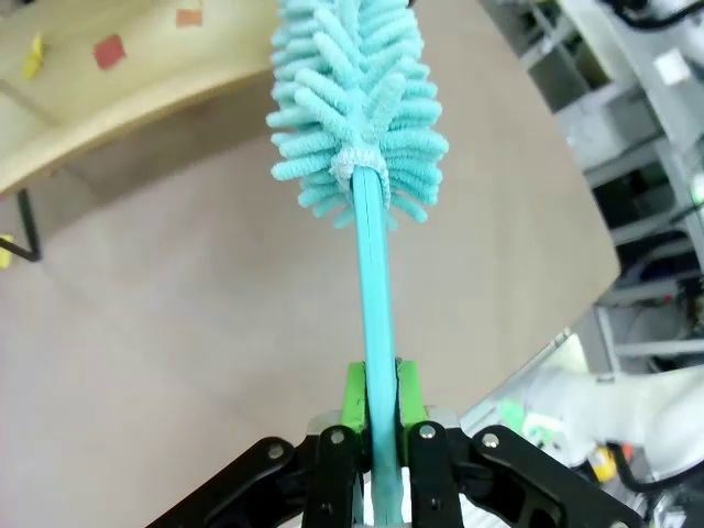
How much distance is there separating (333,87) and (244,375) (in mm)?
342

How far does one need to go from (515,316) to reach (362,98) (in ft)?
1.532

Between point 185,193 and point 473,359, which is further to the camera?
point 473,359

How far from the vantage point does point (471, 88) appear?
1.874ft

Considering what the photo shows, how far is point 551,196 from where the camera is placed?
59.0 cm

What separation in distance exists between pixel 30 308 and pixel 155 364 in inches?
6.46

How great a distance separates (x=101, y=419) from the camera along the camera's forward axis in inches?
13.47

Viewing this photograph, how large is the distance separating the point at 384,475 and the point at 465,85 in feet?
1.981

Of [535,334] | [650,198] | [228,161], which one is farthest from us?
[650,198]

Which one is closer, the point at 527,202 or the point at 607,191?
the point at 527,202

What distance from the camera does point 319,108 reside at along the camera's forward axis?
0.128 m

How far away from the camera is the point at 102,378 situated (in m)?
0.351

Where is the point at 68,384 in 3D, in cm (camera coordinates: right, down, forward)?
(-30.6, 12.1, 33.6)

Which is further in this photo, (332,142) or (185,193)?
(185,193)

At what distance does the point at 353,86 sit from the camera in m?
0.133

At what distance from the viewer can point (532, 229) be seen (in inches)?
22.15

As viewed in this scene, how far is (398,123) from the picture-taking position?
5.49 inches

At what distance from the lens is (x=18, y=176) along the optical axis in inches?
8.45

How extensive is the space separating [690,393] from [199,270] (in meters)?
0.607

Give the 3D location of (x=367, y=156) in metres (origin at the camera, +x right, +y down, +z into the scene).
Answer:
(0.004, -0.037, 0.126)

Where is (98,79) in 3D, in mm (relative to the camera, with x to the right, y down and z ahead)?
(-204, -152, 244)

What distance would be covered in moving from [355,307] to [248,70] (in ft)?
0.908

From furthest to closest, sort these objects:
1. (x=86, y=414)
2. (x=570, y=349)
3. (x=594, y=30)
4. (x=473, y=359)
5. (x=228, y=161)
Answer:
(x=594, y=30) → (x=570, y=349) → (x=473, y=359) → (x=228, y=161) → (x=86, y=414)
